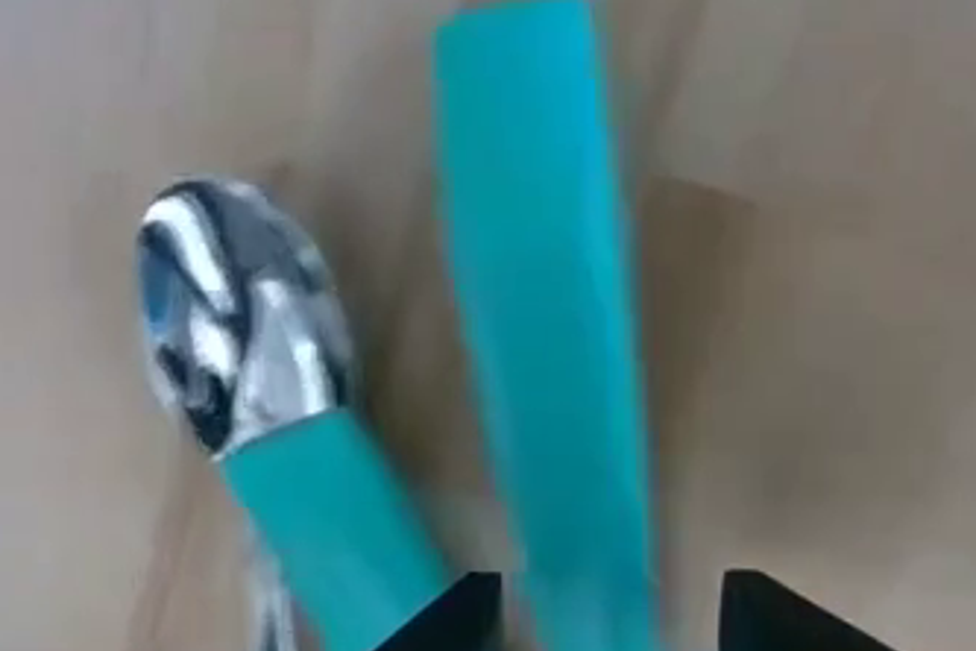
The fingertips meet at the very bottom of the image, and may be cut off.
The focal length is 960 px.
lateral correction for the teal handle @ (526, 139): Left
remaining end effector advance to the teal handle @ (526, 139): 1.0 centimetres
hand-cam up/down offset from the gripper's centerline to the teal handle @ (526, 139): Up 5.2 centimetres
